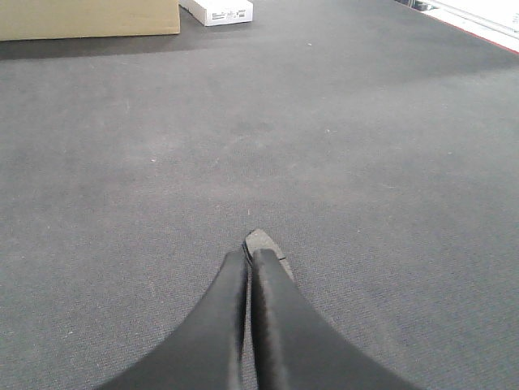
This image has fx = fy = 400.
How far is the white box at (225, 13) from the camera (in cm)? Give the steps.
Physical size: about 17.4 cm
Edges: (190, 13), (252, 13)
Size in pixels = 252 - 190 = 62 px
Distance from the camera = focal length * physical size / size in pixels = 400 * 17.4 / 62 = 112.3 cm
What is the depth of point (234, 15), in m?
1.087
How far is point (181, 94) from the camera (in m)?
0.735
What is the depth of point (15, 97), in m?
0.705
